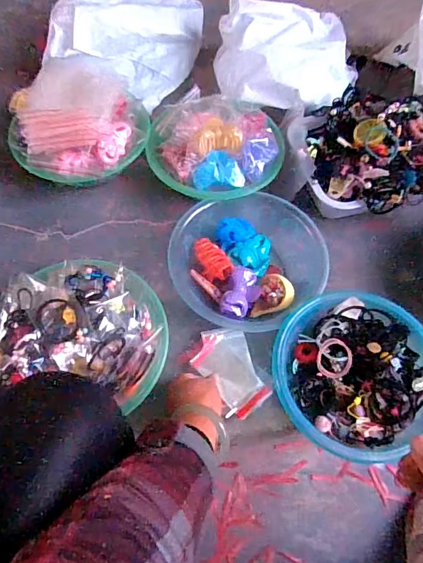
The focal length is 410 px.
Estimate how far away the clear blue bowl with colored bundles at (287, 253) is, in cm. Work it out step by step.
Endpoints: (167, 263), (329, 263)
True size ≈ 26.1 cm
Size in the image = 329 - 167 = 162 px
Depth = focal length * true size / size in the image = 410 * 26.1 / 162 = 66.1 cm
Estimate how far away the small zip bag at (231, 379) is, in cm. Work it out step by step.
Endpoints: (204, 332), (255, 409)
True size ≈ 13.6 cm
Size in the image = sqrt((255 - 204)^2 + (409 - 332)^2) = 92 px
Depth = focal length * true size / size in the image = 410 * 13.6 / 92 = 60.6 cm
